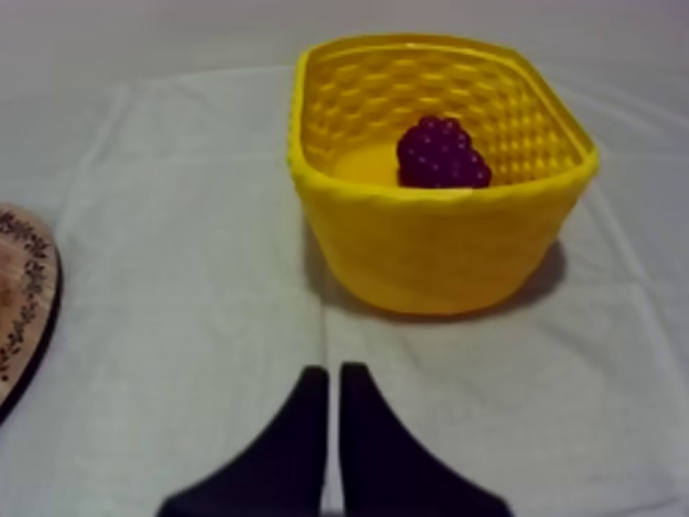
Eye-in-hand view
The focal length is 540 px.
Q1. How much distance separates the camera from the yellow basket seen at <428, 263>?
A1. 29.1 cm

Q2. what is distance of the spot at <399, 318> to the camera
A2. 33.7 cm

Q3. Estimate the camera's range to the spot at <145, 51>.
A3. 58.4 cm

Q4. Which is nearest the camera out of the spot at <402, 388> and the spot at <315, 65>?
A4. the spot at <402, 388>

